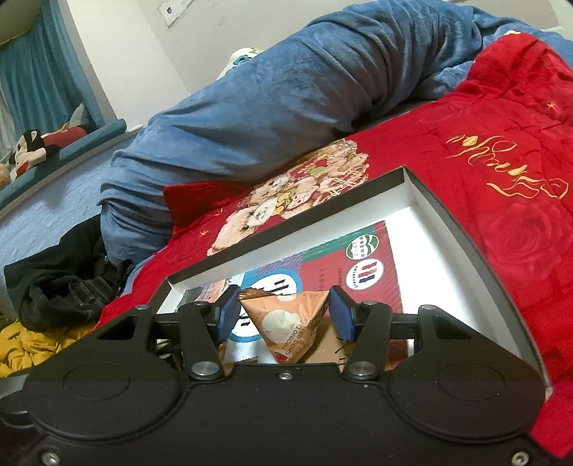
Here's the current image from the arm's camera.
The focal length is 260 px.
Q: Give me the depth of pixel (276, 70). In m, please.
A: 0.491 m
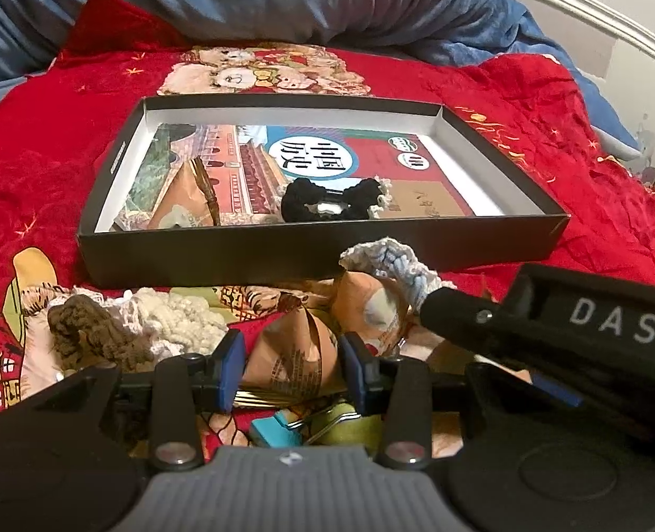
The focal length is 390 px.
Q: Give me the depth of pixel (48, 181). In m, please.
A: 0.245 m
